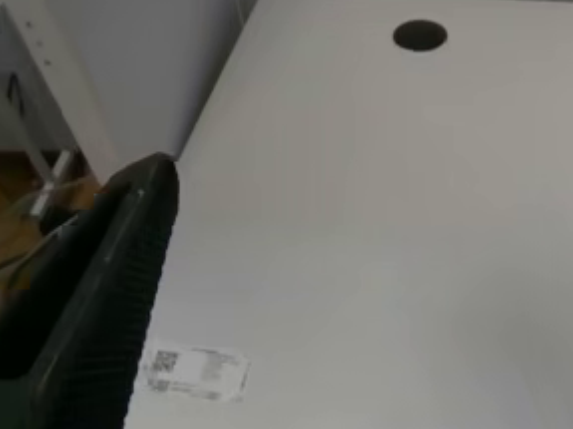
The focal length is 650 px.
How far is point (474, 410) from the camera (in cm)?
42.8
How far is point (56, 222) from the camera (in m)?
1.53
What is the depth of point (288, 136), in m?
0.61
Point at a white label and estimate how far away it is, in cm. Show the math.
Pixel: (198, 372)
Edge pixels: (190, 396), (198, 348)
Apparent size = √((198 - 190)² + (396 - 348)²) = 49 px
True size ≈ 3.3 cm
Depth = focal length · true size / apparent size = 650 · 3.3 / 49 = 43.8 cm
